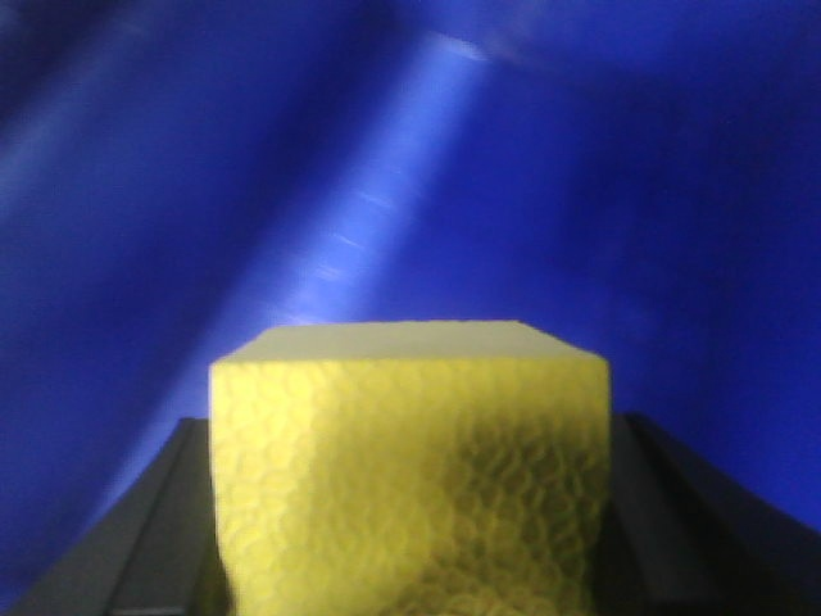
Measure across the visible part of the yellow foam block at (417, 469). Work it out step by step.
Physical span ≈ 5.2 cm
Opposite edges: (212, 469), (607, 469)
Span in pixels = 607 − 212 = 395 px
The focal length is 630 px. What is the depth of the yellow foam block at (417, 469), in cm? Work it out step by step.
Distance from the camera = focal length × physical span / span in pixels = 630 × 5.2 / 395 = 8.3 cm
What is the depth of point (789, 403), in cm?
29.7
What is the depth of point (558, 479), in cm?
8.4
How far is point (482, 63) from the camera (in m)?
0.495
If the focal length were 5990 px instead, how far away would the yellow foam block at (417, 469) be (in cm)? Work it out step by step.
Distance from the camera = focal length × physical span / span in pixels = 5990 × 5.2 / 395 = 78.9 cm
